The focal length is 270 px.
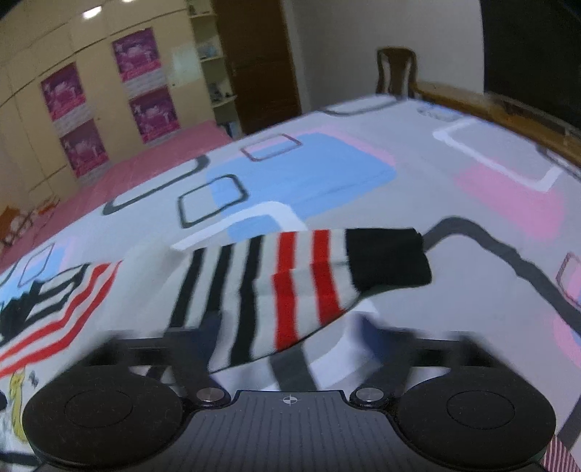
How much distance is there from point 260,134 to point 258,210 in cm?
30.2

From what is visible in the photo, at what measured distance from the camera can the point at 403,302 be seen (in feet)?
0.579

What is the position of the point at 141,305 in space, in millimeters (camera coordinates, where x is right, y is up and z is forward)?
(-146, -52, 229)

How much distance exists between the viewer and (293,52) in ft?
8.371

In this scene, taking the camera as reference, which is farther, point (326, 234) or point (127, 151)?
point (127, 151)

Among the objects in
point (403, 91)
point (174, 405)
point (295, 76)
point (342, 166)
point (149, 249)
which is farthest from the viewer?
point (295, 76)

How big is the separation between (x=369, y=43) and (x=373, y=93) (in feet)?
1.569

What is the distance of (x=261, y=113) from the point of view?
9.254 ft

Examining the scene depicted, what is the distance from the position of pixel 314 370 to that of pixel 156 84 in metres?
2.571

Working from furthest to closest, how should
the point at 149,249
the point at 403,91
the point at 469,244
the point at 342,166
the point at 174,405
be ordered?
the point at 403,91 → the point at 342,166 → the point at 149,249 → the point at 469,244 → the point at 174,405

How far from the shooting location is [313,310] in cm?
19.1

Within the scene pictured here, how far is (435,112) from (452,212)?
1.214ft

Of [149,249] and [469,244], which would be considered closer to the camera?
[469,244]

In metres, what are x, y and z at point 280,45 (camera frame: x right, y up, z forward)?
(-0.130, 2.361, 2.442)

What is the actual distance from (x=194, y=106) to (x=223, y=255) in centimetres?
244.3

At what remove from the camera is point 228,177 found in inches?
15.60

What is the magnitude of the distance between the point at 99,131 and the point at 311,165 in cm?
241.8

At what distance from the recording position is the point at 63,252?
0.347 metres

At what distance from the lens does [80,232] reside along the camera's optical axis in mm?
384

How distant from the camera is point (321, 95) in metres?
2.704

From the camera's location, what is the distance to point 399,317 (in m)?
0.168

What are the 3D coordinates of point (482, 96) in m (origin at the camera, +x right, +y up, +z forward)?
(1.126, 0.919, 1.106)

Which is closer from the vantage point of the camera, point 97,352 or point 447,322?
point 97,352
